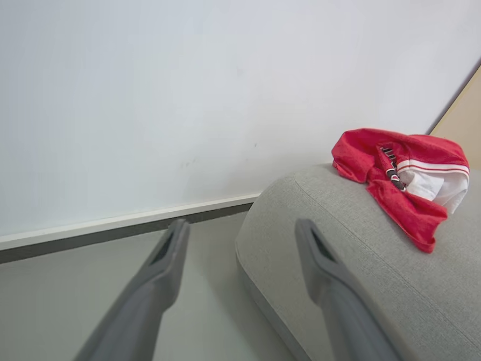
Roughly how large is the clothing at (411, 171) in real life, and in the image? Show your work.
True span ≈ 20.1 cm
Edge pixels: (366, 129), (454, 211)
Span in the image = √((454 - 366)² + (211 - 129)²) = 120 px
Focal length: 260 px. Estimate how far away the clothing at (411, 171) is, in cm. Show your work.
Distance = focal length × true span / span in the image = 260 × 20.1 / 120 = 43.5 cm
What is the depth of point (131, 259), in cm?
62.5
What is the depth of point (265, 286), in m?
0.519
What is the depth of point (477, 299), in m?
0.336
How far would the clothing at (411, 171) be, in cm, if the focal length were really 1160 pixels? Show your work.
Distance = focal length × true span / span in the image = 1160 × 20.1 / 120 = 194.3 cm
